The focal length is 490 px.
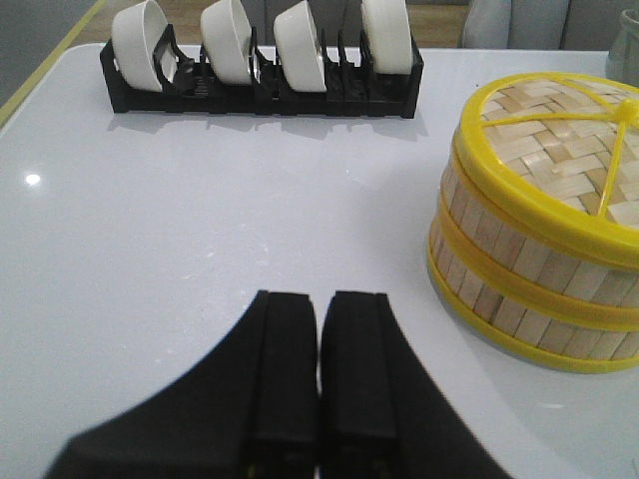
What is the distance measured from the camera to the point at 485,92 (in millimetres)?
418

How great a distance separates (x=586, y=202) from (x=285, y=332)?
0.286m

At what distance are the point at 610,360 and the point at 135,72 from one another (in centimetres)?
59.4

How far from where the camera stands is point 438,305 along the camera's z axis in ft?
1.423

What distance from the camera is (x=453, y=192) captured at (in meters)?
0.399

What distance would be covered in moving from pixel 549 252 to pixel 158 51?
536 mm

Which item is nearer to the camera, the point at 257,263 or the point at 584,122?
the point at 584,122

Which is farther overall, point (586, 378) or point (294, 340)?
point (586, 378)

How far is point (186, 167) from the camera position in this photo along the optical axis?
573mm

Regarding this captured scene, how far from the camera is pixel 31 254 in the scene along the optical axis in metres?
0.458

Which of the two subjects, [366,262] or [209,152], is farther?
[209,152]

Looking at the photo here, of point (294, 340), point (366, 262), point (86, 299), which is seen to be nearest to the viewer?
point (294, 340)

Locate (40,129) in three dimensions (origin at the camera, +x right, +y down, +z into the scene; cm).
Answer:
(-35.1, -11.0, 61.8)

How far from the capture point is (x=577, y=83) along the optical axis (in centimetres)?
42.0

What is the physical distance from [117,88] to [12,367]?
385 millimetres

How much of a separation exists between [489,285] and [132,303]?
295 millimetres

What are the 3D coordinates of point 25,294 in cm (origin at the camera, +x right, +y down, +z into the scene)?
(-25.2, 6.7, 42.3)

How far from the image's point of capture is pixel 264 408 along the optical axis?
77 mm

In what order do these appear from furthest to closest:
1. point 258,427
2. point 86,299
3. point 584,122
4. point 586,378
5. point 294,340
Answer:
point 86,299 → point 586,378 → point 584,122 → point 294,340 → point 258,427

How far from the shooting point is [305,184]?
0.559m

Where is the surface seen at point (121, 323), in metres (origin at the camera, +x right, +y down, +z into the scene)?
(-0.164, 0.088, 0.405)

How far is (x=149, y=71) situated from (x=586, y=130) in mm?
500

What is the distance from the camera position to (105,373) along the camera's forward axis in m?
0.372
